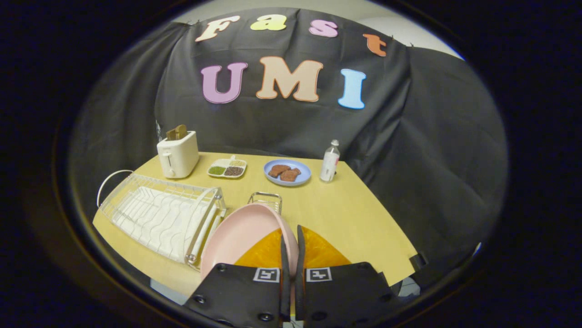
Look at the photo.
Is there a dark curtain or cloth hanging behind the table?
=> Yes, a dark cloth hangs behind the table.
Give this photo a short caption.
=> Gripper above a kitchen-style tabletop
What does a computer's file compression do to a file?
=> It encodes the file's data so that it usually takes up less storage space.
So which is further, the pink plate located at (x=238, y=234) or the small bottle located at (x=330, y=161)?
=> the small bottle
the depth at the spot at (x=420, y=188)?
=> roughly 662 millimeters
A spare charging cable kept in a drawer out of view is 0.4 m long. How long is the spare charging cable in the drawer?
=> 0.4 m
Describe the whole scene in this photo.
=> A fisheye view shows a light wooden table holding a white toaster, a dish rack, a pink bowl-like item, a divided dish, a blue plate of brown food and a bottle. Behind it hangs a dark cloth with colourful letters. Black gripper jaws with orange parts reach in from the bottom.
